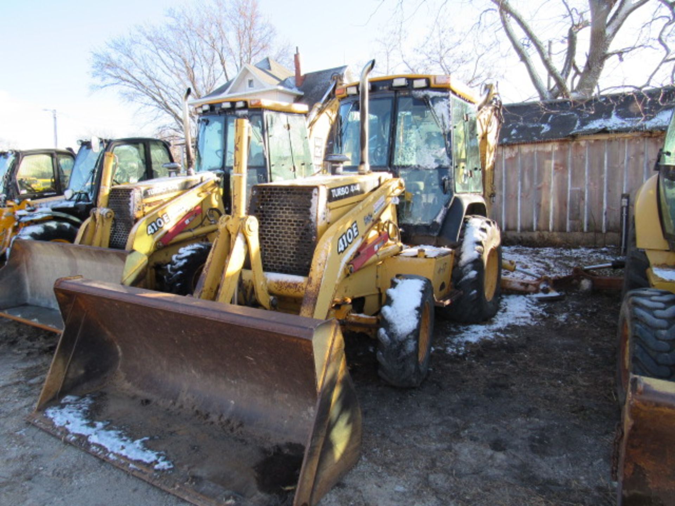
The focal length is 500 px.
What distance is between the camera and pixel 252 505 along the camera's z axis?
257cm

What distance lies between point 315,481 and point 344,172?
3.49 m

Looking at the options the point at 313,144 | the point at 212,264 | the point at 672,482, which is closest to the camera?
the point at 672,482

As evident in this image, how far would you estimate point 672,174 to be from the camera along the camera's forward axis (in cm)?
380

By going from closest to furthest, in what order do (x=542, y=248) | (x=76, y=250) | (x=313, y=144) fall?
1. (x=76, y=250)
2. (x=313, y=144)
3. (x=542, y=248)

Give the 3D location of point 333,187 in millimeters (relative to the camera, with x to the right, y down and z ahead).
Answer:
(-30, -536, 4098)

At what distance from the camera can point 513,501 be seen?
276 cm

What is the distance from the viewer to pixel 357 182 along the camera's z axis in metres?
4.43

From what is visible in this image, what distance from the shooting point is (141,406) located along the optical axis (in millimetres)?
3514

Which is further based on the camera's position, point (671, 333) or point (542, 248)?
point (542, 248)

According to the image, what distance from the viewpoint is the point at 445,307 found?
18.0 ft

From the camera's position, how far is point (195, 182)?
682 cm

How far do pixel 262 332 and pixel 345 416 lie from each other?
0.67m

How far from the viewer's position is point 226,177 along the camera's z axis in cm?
735

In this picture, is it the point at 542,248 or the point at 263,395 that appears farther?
the point at 542,248

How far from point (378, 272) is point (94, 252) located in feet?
10.2

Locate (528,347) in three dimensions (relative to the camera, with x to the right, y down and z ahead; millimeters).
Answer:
(1943, 961, 5082)

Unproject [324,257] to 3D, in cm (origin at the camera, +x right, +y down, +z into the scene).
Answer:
(-10, 3, 366)

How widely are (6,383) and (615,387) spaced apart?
17.2 ft

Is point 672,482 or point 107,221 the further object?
point 107,221

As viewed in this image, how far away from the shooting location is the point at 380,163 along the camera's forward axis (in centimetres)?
564

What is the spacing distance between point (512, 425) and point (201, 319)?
2.29 meters

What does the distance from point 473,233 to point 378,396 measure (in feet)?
7.55
